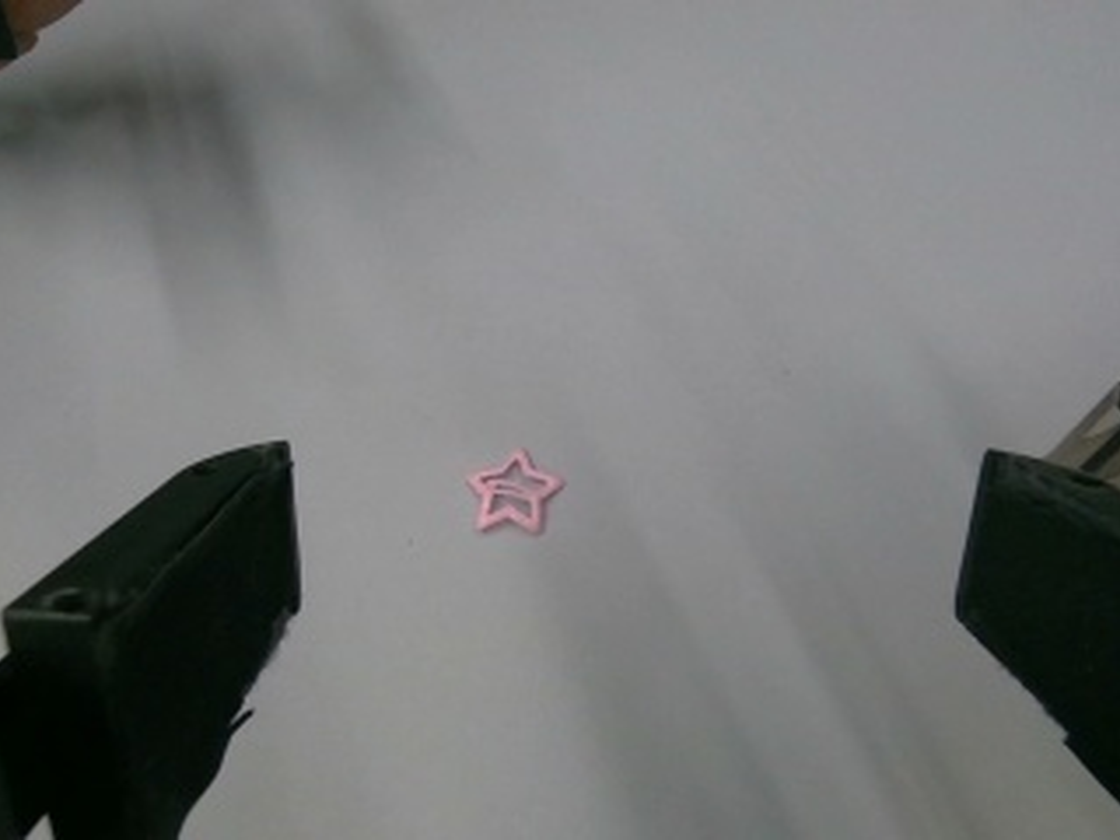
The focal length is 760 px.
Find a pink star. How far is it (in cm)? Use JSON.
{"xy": [512, 491], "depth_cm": 22.8}
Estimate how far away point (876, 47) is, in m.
0.309
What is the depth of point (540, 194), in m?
0.290
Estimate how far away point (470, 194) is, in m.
0.294
